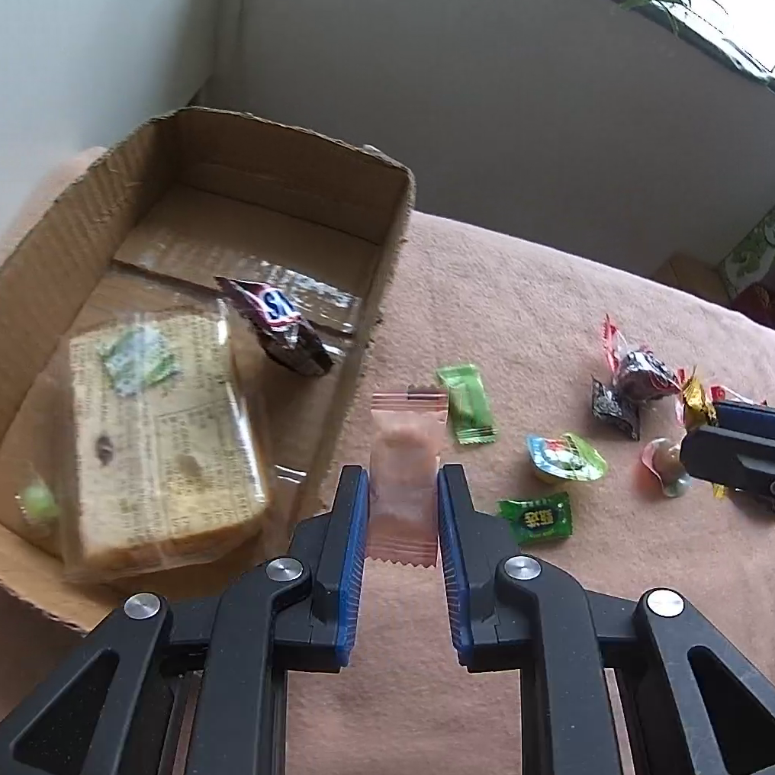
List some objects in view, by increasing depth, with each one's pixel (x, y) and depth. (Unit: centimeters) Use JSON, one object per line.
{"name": "green candy", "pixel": [38, 504], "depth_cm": 15.1}
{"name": "packaged bread", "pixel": [168, 466], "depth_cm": 15.7}
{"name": "black candy wrapper", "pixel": [282, 332], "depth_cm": 17.5}
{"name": "green candy", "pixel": [549, 517], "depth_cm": 22.5}
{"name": "green candy", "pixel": [471, 415], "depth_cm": 24.6}
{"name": "dark purple candy wrapper", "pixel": [641, 377], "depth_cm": 26.9}
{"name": "black candy wrapper", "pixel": [609, 406], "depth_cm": 26.9}
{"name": "cardboard box", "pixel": [683, 271], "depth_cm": 87.0}

